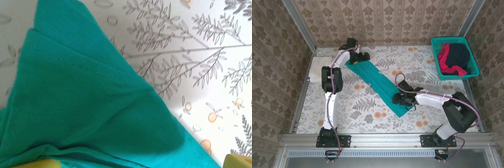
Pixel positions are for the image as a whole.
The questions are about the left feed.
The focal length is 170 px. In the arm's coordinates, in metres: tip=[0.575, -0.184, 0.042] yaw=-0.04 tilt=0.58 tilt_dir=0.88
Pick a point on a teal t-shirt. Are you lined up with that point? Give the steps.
Teal t-shirt: pixel (85, 106)
Where the gripper would land: (132, 156)
Offset right in the picture ≈ -0.029 m
Offset up in the picture ≈ 0.032 m
Picture right, in the arm's axes = (cos(yaw), sin(yaw)) = (cos(-0.04), sin(-0.04)) = (0.999, -0.040)
Picture up, in the arm's axes = (-sin(yaw), cos(yaw)) = (0.040, 0.999)
Move = offset right × picture right + offset up × picture up = -0.029 × (0.999, -0.040) + 0.032 × (0.040, 0.999) = (-0.028, 0.033) m
New position = tip + move = (0.575, -0.184) + (-0.028, 0.033) = (0.547, -0.151) m
Distance to move = √((-0.028)² + 0.033²) = 0.043 m
Lined up (within 0.02 m)? 0.043 ≥ 0.02, so no
